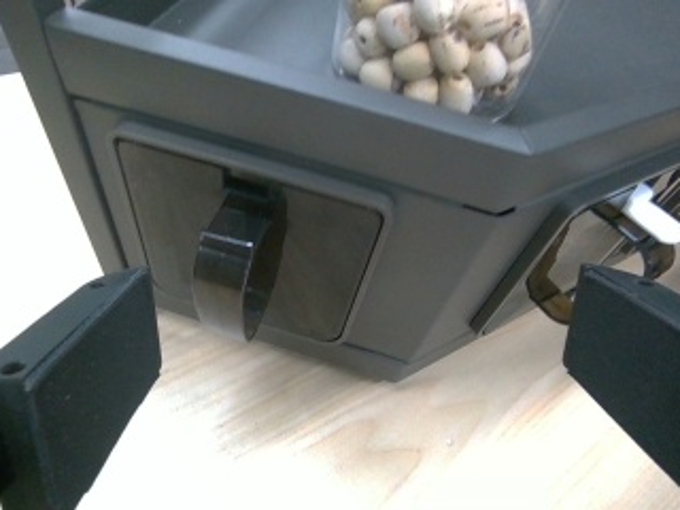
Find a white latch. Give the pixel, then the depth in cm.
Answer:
[651,217], 15.5 cm

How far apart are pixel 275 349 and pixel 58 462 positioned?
0.154 meters

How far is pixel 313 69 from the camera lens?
0.539 ft

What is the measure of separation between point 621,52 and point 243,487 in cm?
23.8

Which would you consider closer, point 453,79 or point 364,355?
point 453,79

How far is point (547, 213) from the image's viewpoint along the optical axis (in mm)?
139

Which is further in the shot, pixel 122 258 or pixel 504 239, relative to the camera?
pixel 122 258

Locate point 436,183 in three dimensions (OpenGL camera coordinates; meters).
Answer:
(0.024, 0.018, -0.118)

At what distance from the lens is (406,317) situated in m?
0.163

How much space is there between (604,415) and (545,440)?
37 millimetres

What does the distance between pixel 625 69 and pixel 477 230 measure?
12.4cm

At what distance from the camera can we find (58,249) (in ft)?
0.749

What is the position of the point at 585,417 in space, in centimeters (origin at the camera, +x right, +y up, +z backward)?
(11.4, -7.6, -22.0)

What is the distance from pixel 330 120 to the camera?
112mm

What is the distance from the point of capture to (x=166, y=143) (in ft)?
0.404

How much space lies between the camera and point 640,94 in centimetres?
13.1

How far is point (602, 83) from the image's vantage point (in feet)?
0.597

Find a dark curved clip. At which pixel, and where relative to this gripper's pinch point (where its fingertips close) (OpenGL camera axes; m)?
[239,273], offset (-0.032, 0.003, -0.013)

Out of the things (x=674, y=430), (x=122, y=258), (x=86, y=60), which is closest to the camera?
(x=674, y=430)
